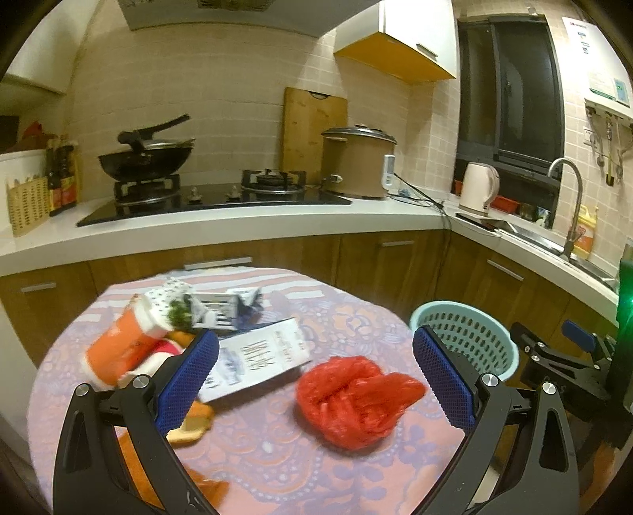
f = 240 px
Measured in 3D, the distance from the white carton @ [257, 358] to the point at [459, 279] is seventy-seven centimetres.
Of the two, the wok @ [144, 158] and the crumpled red plastic bag @ [356, 400], the one nearest the camera is the crumpled red plastic bag.
Along the camera's viewing axis, the torn dark wrapper @ [222, 309] is twenty-four centimetres out.
In this image, the depth of the bread scrap @ [190, 424] is roughly seventeen centimetres.
In this image, the depth of the point at [477, 203] is roughly ninety-one centimetres.
In camera coordinates, the pale blue perforated waste basket @ [468, 337] has a depth of fifty-two centimetres.
The segment joining the orange paper cup @ [118, 352] and the crumpled red plastic bag @ [356, 400] has a length of twenty-three centimetres.
Of the white carton @ [257, 358] and the point at [506, 177], the camera is closer to the white carton @ [257, 358].
